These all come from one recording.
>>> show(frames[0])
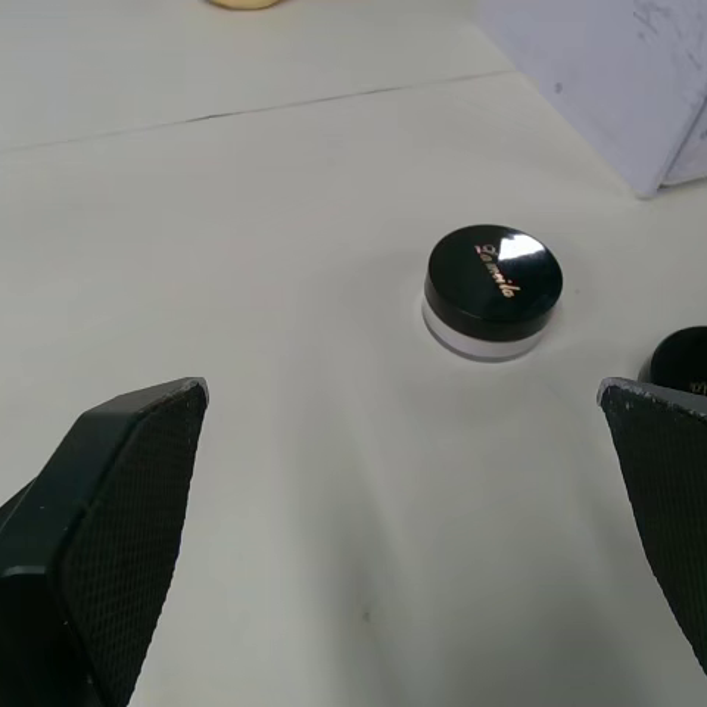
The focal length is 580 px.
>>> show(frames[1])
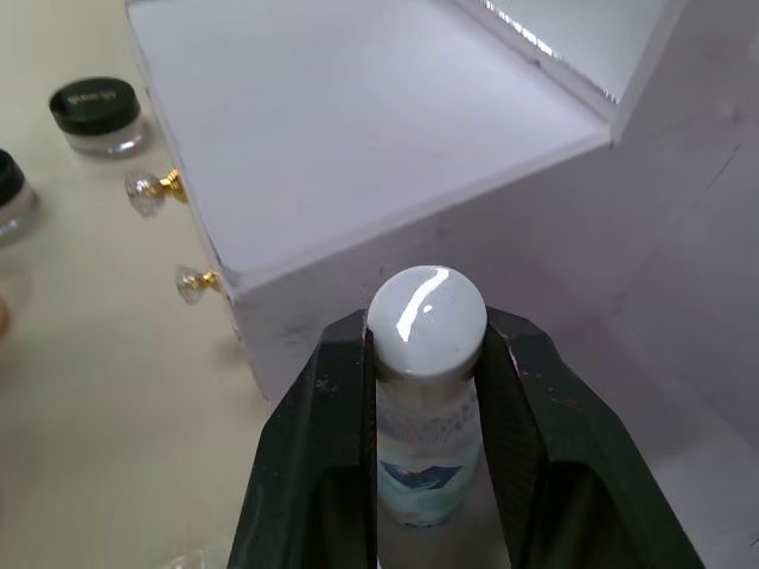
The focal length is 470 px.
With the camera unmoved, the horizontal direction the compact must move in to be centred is right.
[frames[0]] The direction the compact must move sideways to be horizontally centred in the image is left.
